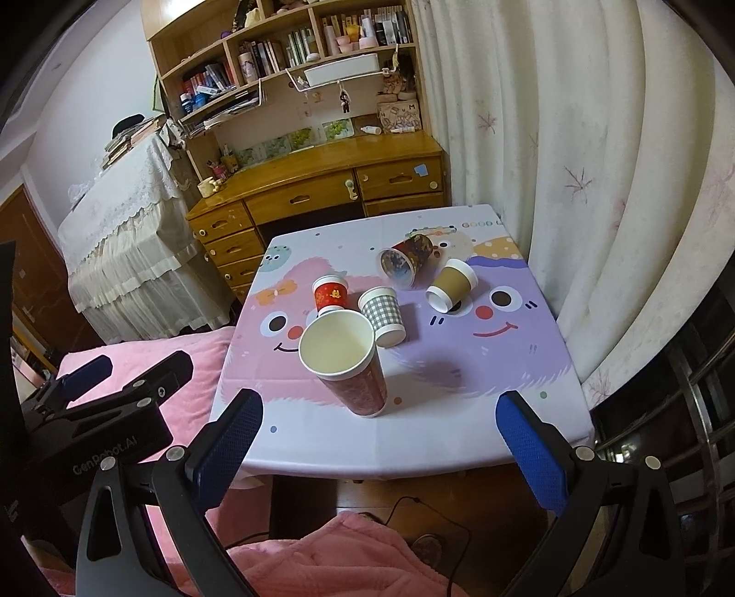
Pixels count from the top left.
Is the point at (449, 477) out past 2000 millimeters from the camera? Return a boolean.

false

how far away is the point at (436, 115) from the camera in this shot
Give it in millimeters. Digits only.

1155

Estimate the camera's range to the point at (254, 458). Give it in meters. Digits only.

0.438

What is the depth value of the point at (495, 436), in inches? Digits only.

15.7

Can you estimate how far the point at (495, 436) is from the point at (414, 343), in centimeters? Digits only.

24.1

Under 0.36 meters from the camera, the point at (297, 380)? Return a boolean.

false

